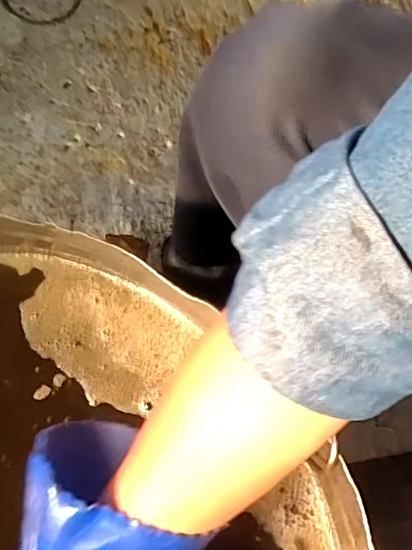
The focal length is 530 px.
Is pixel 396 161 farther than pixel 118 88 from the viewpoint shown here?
No

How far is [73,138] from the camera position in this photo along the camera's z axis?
32.60 inches

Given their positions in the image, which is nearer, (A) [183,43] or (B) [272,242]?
(B) [272,242]

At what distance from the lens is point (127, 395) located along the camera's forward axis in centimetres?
43.6

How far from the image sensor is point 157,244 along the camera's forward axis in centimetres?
76.8

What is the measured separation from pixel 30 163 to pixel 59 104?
117 mm

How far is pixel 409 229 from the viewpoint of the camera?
0.168 m

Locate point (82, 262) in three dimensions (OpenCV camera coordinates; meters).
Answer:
(-0.108, -0.011, 0.461)

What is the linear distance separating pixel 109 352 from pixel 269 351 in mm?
268

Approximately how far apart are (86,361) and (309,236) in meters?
0.304

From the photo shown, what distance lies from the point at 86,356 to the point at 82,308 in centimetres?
4.2

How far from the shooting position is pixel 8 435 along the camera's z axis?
41.9cm

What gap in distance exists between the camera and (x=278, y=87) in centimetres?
26.4

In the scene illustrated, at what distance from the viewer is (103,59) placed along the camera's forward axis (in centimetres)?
88.0

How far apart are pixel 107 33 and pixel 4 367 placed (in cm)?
67.9

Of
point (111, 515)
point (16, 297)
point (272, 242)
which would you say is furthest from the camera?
point (16, 297)

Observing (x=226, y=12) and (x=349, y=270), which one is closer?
(x=349, y=270)

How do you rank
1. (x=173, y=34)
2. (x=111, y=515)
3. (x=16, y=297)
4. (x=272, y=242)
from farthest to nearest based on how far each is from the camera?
(x=173, y=34) > (x=16, y=297) > (x=111, y=515) > (x=272, y=242)

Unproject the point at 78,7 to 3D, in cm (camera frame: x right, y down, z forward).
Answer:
(-22.1, -46.5, 90.8)

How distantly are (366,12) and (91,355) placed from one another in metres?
0.320

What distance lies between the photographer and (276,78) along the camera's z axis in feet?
0.869

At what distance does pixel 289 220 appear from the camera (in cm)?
18.8

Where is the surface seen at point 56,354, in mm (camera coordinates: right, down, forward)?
(-124, 66, 440)
